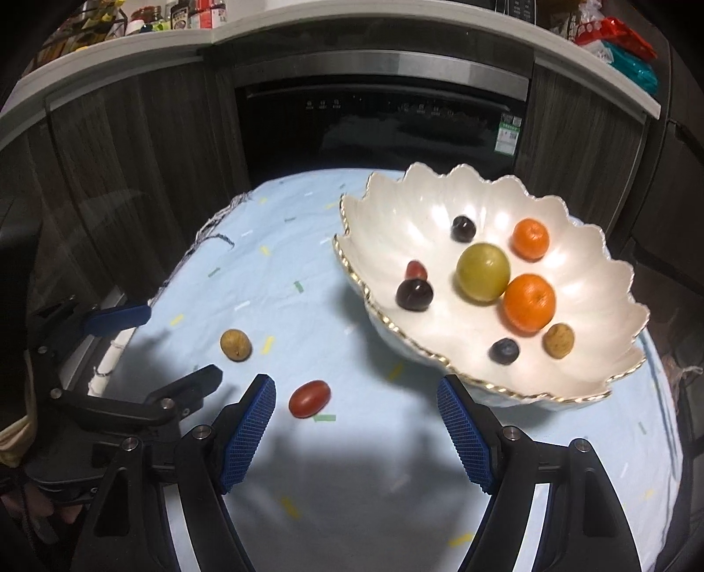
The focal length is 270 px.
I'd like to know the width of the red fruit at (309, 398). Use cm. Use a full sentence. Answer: A grasp on the red fruit at (309, 398) requires a jaw opening of about 2.0 centimeters.
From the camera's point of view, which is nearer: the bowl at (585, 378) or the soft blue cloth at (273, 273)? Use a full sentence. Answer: Measured from the camera, the closer of the bowl at (585, 378) and the soft blue cloth at (273, 273) is the bowl.
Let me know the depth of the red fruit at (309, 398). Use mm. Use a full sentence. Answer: From the lens, the red fruit at (309, 398) is about 156 millimeters away.
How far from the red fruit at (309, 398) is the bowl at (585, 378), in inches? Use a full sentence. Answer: A string stretched from the bowl at (585, 378) to the red fruit at (309, 398) would measure 7.3 inches.
